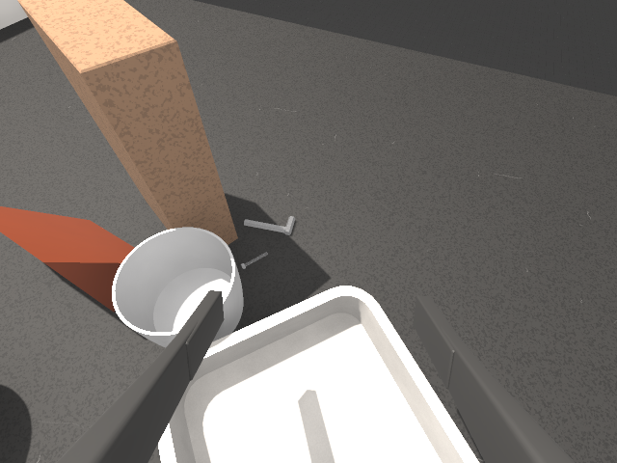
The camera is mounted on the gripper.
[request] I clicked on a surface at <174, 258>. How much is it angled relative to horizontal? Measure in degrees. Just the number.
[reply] 86
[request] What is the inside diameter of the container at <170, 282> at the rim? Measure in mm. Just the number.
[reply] 70
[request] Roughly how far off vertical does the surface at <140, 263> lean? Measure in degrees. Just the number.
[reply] 1
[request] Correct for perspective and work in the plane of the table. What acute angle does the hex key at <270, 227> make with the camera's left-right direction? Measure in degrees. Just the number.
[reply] 12
